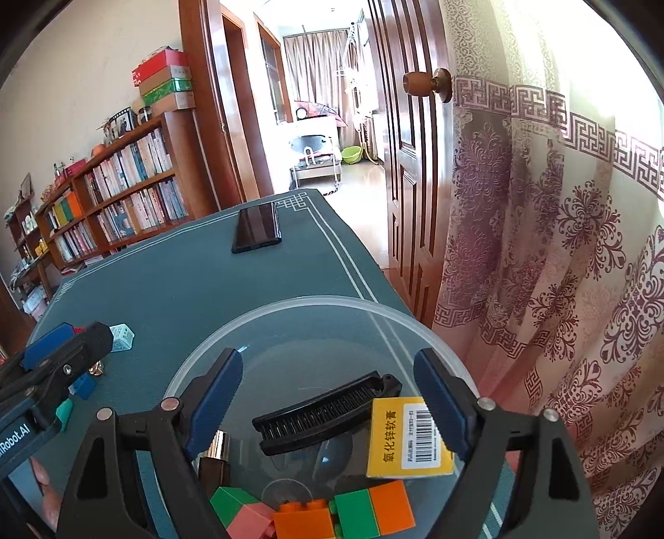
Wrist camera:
### Looking at this photo, what's the depth of the spot at pixel column 396, row 122? Measure in meters.
About 0.71 metres.

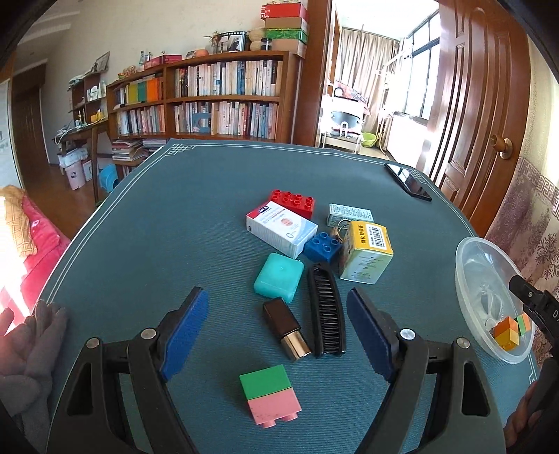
### Looking at this photo, what's the depth of the spot at pixel column 279, row 242? Measure in meters.
About 0.24 metres.

